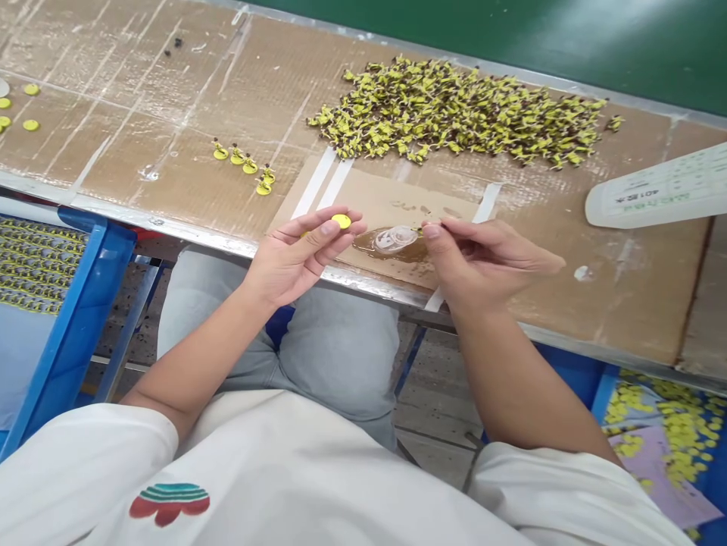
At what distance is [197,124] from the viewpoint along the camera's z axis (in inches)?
9.61

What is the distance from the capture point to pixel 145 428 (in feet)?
0.535

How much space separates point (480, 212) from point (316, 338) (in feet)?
0.973

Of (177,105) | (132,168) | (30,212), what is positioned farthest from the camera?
(30,212)

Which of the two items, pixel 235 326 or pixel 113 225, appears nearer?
pixel 235 326

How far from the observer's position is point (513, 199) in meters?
0.376

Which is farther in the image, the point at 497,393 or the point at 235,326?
the point at 497,393

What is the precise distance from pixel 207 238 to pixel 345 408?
35.8cm

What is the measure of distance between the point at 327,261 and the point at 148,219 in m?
0.227

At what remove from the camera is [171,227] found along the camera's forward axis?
8.86 inches

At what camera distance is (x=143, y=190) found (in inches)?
8.43

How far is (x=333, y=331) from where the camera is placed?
0.344m

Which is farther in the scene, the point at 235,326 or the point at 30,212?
the point at 30,212

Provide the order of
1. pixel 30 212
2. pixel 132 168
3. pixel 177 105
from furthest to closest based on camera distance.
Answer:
1. pixel 30 212
2. pixel 177 105
3. pixel 132 168

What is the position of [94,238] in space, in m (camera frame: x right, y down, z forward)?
(-0.427, -0.075, 0.263)

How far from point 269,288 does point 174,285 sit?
0.704ft

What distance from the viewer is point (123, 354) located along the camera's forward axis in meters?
0.363

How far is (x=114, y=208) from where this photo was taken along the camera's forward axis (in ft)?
0.660

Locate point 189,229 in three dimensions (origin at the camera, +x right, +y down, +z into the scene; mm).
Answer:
(-201, -69, 233)

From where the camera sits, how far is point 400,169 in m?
0.331

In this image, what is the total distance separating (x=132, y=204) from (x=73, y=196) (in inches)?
2.95

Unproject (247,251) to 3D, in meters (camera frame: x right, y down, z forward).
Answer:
(-0.131, -0.034, 0.253)

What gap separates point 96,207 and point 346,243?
1.000 feet
